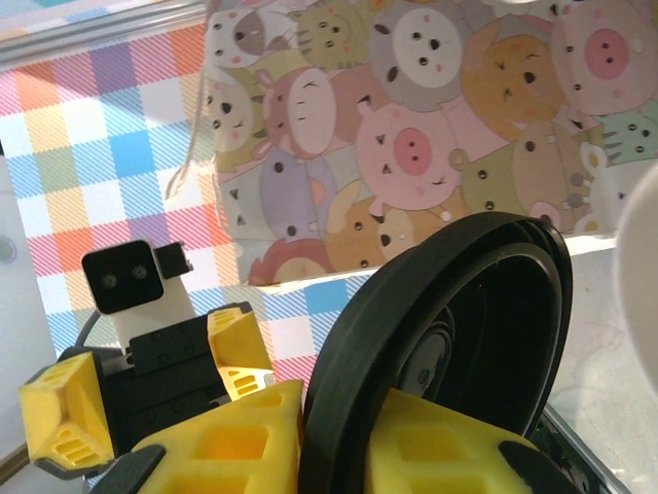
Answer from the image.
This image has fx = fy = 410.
Is pixel 290,455 in front of pixel 583,245, as seen from the camera? Return a boolean.
true

Is the animal-print bag at 411,124 in front of pixel 517,225, as seen from the camera? Return a boolean.
false

Is pixel 166,168 in front of pixel 234,56, as seen from the camera? Return a boolean.
false

distance from camera to pixel 138,183 in m? Roughly is fine. Leave out the unit.
0.85

